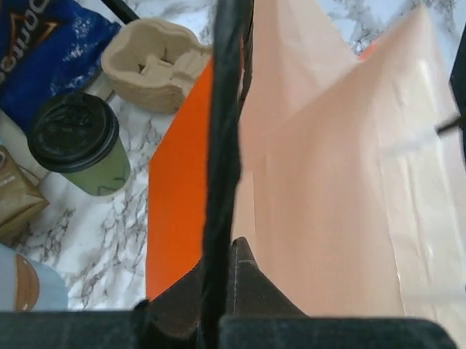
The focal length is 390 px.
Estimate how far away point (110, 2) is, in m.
0.54
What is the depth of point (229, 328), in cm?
3.4
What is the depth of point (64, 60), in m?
0.47
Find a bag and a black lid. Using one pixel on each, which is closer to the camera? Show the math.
Bag: pixel (30, 46), depth ≈ 48.5 cm
Black lid: pixel (72, 134), depth ≈ 38.4 cm
Comparison: 38.4 < 48.5
Closer: black lid
